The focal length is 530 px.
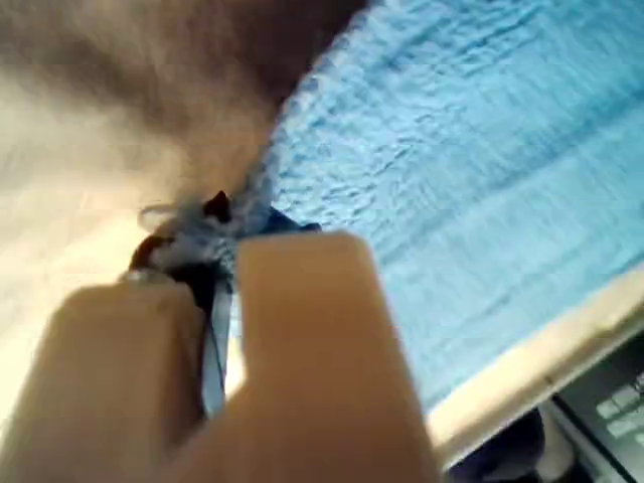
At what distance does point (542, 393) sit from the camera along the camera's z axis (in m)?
0.581
